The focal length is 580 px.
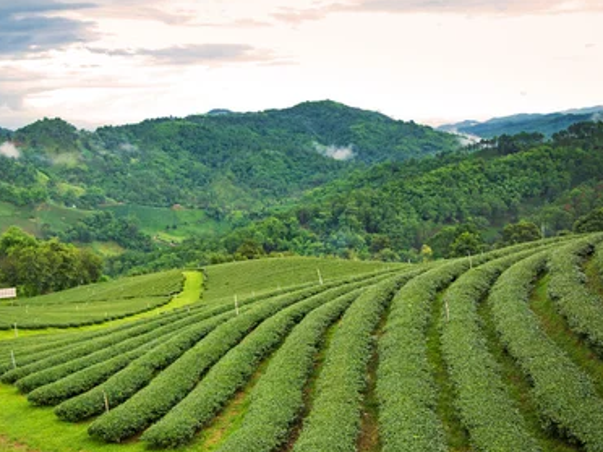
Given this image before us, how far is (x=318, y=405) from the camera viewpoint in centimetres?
2340

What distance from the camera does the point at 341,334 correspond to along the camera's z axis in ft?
101

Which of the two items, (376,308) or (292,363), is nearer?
(292,363)

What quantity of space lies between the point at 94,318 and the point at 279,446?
43.4 meters

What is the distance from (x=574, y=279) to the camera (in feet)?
102

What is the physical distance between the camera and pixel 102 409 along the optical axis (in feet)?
89.9

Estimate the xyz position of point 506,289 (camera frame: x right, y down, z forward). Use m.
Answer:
(11.13, 3.52, 32.60)

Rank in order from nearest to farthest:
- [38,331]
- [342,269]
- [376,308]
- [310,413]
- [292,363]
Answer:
[310,413], [292,363], [376,308], [38,331], [342,269]

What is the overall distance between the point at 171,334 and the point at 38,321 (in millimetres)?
26282

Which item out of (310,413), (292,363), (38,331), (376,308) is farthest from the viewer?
(38,331)

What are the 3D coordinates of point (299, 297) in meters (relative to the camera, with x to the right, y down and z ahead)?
(-0.25, 5.44, 43.69)

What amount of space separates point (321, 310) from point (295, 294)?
29.0 ft

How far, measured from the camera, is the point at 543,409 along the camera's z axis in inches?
805

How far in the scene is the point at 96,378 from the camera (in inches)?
1226

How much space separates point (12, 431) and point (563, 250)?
110 ft

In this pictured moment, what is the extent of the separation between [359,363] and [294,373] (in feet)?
9.95

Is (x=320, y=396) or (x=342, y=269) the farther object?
(x=342, y=269)

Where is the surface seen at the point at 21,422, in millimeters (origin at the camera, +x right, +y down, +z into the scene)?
(-14134, 9930, 27851)

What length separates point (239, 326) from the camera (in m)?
35.8

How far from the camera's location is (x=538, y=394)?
2129 cm

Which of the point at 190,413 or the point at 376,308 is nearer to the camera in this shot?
the point at 190,413

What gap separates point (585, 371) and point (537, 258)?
1617 centimetres

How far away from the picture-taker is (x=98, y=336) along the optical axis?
44.1 m
